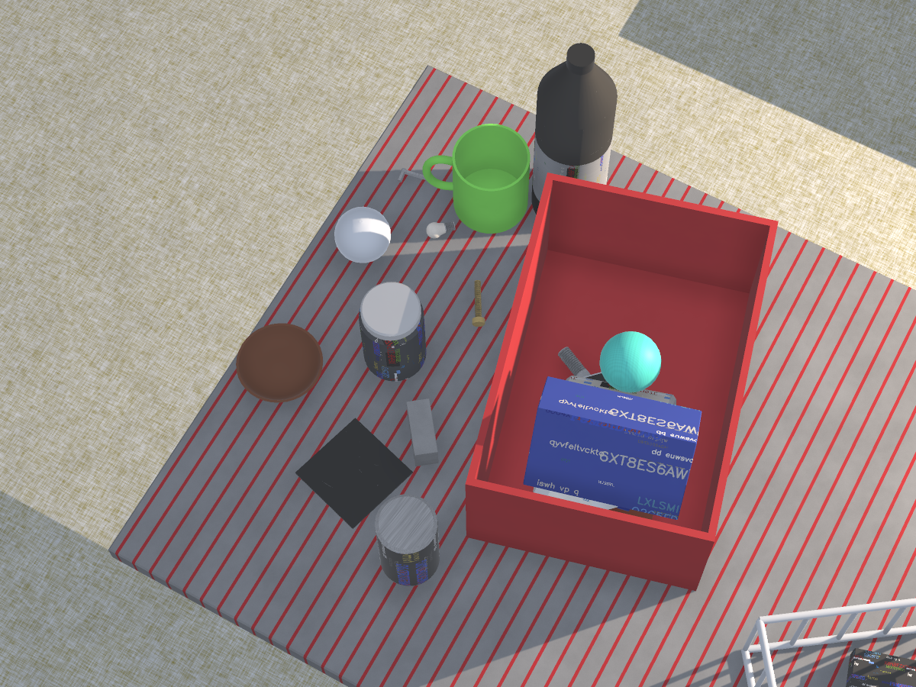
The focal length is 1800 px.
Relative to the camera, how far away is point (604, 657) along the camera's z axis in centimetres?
195.1

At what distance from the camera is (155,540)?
2012 mm

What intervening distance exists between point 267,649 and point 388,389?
690 mm

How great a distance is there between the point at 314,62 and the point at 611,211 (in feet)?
3.731

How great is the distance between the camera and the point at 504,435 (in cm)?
205.7

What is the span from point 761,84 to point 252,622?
1.474 m

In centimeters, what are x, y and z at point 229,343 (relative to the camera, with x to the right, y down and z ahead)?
(-35.8, 0.1, 282.6)

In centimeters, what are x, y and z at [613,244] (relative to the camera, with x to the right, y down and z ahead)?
(18.1, -11.5, 210.5)

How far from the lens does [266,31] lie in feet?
10.073

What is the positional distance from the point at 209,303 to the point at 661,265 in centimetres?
97.0

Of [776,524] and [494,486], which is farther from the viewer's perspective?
[776,524]

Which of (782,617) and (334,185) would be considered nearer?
(782,617)

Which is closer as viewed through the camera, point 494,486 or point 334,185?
point 494,486

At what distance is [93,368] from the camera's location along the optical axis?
2.811m

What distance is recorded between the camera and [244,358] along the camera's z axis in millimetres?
2089

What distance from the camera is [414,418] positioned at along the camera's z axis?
2.031 metres

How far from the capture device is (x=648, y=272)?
2.143 metres
